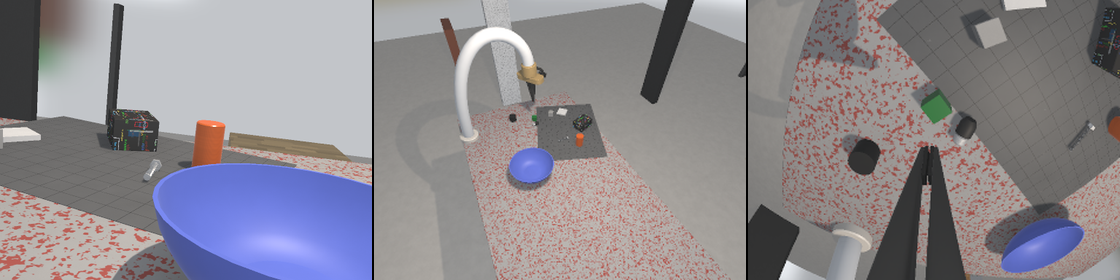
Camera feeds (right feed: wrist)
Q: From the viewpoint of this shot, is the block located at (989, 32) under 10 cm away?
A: No.
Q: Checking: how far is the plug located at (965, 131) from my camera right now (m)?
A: That's 0.227 m.
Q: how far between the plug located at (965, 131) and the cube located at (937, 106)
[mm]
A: Somewhere around 45 mm.
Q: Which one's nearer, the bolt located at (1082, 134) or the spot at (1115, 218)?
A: the bolt located at (1082, 134)
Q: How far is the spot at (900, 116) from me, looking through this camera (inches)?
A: Estimated at 9.6 in.
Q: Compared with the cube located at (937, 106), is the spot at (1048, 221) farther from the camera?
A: Yes.
